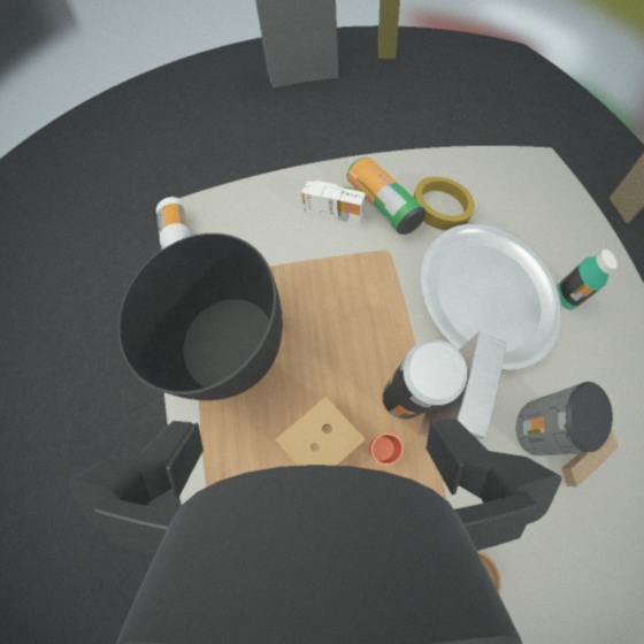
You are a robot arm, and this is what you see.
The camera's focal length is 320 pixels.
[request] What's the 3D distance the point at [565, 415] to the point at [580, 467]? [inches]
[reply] 5.5 inches.
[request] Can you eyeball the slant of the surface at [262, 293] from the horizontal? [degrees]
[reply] 75 degrees.
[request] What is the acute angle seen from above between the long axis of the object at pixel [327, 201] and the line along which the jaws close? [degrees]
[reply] 20 degrees.
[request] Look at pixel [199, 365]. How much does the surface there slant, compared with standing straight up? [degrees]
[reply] 90 degrees.
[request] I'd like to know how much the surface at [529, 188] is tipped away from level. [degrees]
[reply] 0 degrees.
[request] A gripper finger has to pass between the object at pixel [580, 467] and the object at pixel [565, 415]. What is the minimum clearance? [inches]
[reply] 1.4 inches.
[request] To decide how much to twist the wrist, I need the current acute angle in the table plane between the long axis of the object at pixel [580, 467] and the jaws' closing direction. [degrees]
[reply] 20 degrees.
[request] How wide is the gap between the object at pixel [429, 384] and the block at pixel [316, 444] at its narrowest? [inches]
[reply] 1.7 inches.
